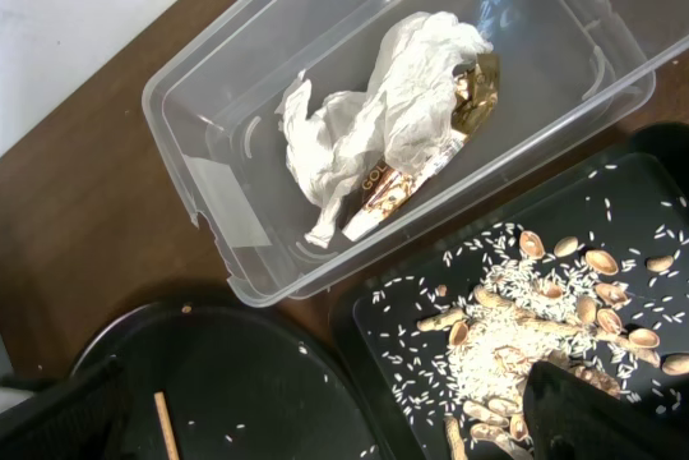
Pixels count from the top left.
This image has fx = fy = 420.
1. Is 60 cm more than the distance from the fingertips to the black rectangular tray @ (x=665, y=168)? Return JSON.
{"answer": true}
